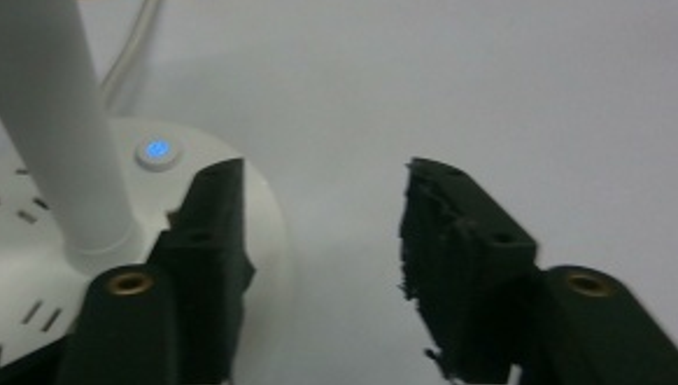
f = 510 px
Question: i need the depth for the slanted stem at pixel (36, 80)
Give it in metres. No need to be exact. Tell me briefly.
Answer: Maybe 0.09 meters.

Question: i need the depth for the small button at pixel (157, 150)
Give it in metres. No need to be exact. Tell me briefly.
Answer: Maybe 0.18 meters.

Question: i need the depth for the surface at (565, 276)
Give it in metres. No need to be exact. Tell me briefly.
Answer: Maybe 0.08 meters.

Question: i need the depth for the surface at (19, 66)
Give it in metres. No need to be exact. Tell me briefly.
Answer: Maybe 0.09 meters.

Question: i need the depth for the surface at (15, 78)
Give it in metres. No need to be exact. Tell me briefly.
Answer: Maybe 0.09 meters.

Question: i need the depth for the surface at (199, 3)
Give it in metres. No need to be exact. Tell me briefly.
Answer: Maybe 0.29 meters.

